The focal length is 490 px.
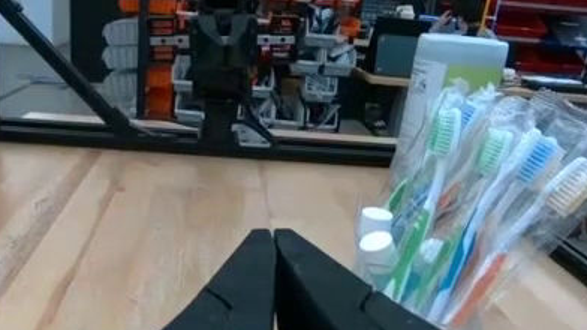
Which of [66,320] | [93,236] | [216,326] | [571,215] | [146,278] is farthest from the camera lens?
[93,236]

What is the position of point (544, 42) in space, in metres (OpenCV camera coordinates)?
(1.767, -0.873, 3.735)

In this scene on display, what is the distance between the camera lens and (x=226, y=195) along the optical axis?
61.1 cm

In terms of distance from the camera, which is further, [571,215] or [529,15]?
[529,15]

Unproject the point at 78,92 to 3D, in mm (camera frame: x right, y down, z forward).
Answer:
(-323, -109, 689)

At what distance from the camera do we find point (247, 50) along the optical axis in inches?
22.46

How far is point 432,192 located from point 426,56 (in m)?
0.350

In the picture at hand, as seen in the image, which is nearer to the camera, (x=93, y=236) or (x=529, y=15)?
(x=93, y=236)

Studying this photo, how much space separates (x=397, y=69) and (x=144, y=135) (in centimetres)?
173.7

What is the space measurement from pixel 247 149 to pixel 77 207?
0.981 feet

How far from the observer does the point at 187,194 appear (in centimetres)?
59.4

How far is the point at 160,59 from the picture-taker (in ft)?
7.902

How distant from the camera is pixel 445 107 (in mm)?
338

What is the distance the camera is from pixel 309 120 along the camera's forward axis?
2434mm

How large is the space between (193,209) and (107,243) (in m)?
0.125

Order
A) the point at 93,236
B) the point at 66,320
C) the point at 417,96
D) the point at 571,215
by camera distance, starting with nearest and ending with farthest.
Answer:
the point at 571,215
the point at 66,320
the point at 93,236
the point at 417,96

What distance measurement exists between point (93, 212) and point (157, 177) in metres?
0.132

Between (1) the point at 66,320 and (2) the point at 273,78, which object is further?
(2) the point at 273,78

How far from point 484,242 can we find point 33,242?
38.4 centimetres

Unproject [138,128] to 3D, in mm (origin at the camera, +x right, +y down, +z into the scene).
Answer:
(-247, -58, 744)

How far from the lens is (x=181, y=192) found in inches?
23.48

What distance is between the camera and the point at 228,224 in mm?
535

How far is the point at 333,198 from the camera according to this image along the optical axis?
0.650m
